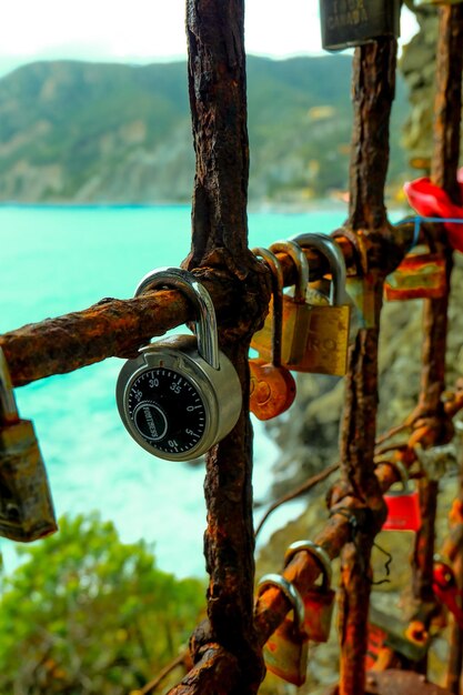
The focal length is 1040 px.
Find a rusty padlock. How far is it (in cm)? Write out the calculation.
Pixel: (271, 372)
Edge pixels: (269, 419), (273, 254)
Apparent size = sqrt((273 - 269)**2 + (419 - 254)**2) = 165 px
Physical size ~ 7.8 cm
Distance from the camera = focal length * physical size / apparent size = 1040 * 7.8 / 165 = 49.2 cm
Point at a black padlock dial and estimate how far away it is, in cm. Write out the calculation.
Pixel: (167, 410)
Edge pixels: (142, 372), (191, 449)
Apparent size = sqrt((191 - 142)**2 + (449 - 372)**2) = 91 px
Physical size ~ 3.7 cm
Distance from the camera = focal length * physical size / apparent size = 1040 * 3.7 / 91 = 42.3 cm
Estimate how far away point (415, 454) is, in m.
0.78
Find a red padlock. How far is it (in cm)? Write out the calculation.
Pixel: (316, 592)
Edge pixels: (309, 541), (323, 641)
Apparent size = sqrt((323 - 309)**2 + (641 - 541)**2) = 101 px
Physical size ~ 5.9 cm
Distance from the camera = focal length * physical size / apparent size = 1040 * 5.9 / 101 = 60.8 cm
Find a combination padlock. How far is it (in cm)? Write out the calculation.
Pixel: (180, 381)
Edge pixels: (175, 459), (184, 270)
Apparent size = sqrt((184 - 175)**2 + (459 - 270)**2) = 189 px
Physical size ~ 7.7 cm
Distance from the camera = focal length * physical size / apparent size = 1040 * 7.7 / 189 = 42.4 cm
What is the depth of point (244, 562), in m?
0.49
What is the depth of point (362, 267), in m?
0.59
